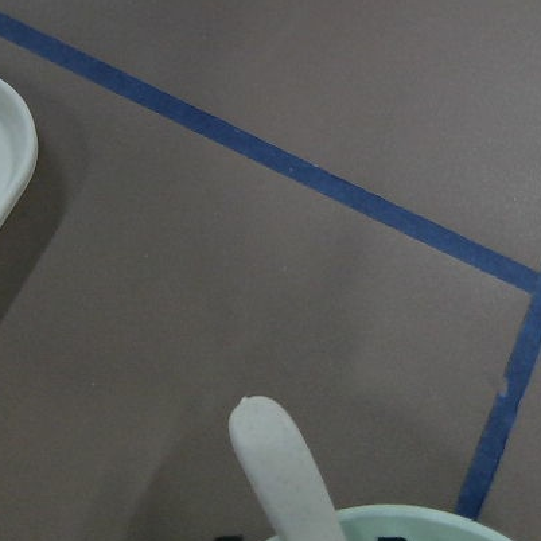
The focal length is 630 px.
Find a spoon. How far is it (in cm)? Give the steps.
Location: (271, 448)
Opposite edges: (257, 497), (317, 467)
Span in pixels = sqrt((317 - 257)^2 + (497 - 467)^2) = 67 px
Physical span: about 1.7 cm
Depth = focal length * physical span / span in pixels = 630 * 1.7 / 67 = 16.0 cm
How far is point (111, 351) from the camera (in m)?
0.233
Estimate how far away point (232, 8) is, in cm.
27.6
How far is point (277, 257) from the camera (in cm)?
24.7
